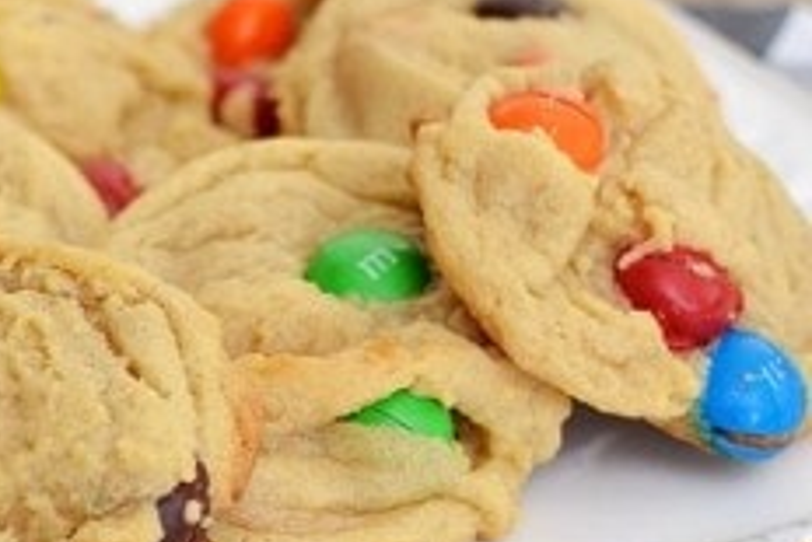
Before I go further, how long is the green m&m candy near (369, 267), in cm? Just the number.
=> 1.2
What depth would a depth sensor at the camera report for the red m&m candy near (680, 291), in cm? Just the number.
=> 40.0
How much distance lies between the green m&m candy near (369, 267) and the red m&m candy near (680, 291), point to point, in cm? Just the number.
=> 3.0
